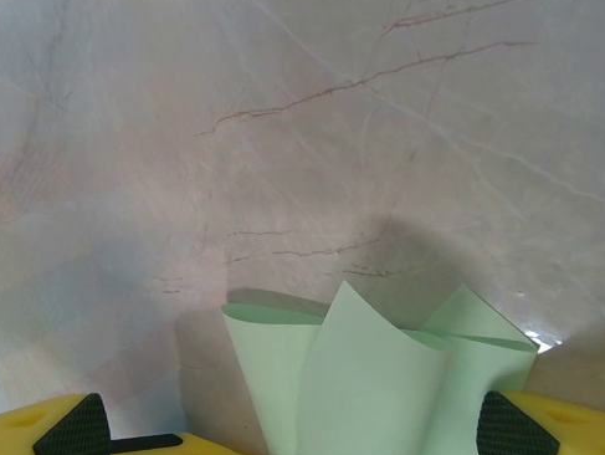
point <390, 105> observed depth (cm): 8.3
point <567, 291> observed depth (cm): 7.7
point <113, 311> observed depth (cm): 17.6
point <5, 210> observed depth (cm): 20.6
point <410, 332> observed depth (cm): 9.7
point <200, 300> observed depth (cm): 13.9
